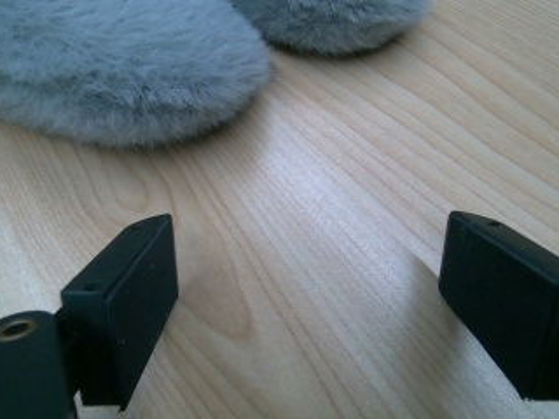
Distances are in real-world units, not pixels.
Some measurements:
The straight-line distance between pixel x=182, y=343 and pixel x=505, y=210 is 10.3 cm.
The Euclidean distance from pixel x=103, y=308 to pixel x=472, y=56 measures 15.9 cm.
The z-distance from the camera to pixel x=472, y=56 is 15.1 cm.
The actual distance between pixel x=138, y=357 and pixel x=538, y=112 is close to 15.1 cm.
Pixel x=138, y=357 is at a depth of 6.7 cm.
